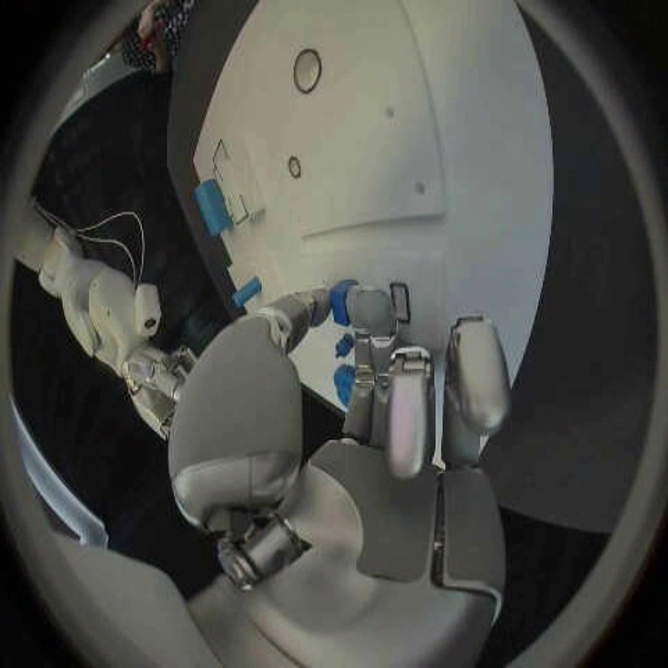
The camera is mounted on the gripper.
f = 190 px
[request] Estimate how far the small blue peg @ (x=344, y=383) lies from pixel (x=274, y=260) in the physical scene. Use centimetres.
[reply] 13.7 centimetres.
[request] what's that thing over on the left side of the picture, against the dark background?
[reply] it's another white robot arm with some thin white cables looping off it.
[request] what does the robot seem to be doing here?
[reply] it seems to be picking up or placing a small blue piece on a white surface with outlined shapes.
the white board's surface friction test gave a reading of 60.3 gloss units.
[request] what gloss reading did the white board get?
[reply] the white board got a reading of 60.3 gloss units.
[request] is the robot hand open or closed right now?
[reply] it's partly closed, with the thumb and a finger pinching a blue piece.
